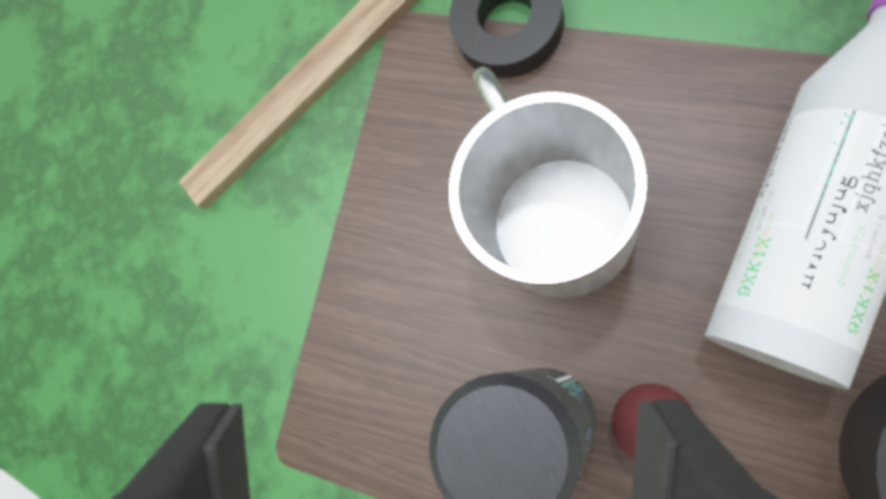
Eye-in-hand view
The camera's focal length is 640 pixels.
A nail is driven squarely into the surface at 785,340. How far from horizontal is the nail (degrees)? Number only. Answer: 83
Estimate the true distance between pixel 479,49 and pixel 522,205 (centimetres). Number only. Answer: 9.4
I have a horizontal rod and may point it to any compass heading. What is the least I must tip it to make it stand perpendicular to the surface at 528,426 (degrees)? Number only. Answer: 90
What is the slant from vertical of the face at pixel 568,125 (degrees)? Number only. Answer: 1
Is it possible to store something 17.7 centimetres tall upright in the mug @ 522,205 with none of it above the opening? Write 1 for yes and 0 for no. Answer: 0
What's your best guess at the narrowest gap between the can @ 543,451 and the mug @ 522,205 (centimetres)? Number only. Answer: 3.7
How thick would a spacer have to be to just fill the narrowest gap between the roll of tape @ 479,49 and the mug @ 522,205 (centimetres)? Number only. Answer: 2.6
